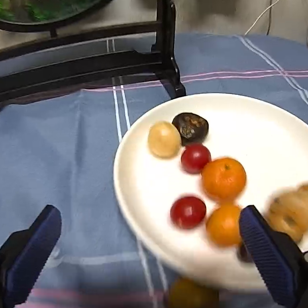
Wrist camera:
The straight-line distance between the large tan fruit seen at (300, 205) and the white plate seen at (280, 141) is 15.0 cm.
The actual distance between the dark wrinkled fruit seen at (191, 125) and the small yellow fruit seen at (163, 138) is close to 4.2 cm.
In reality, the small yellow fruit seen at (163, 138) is 3.6 cm wide.
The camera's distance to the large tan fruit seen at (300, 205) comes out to 15.2 cm.
